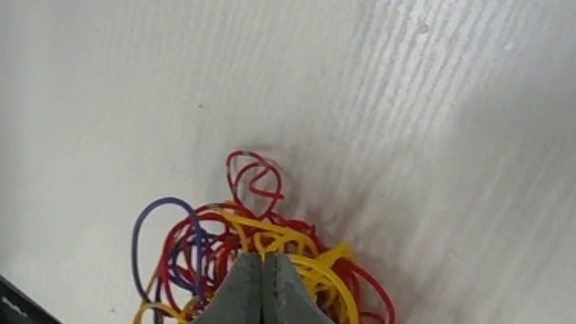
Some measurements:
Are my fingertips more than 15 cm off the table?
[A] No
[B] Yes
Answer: A
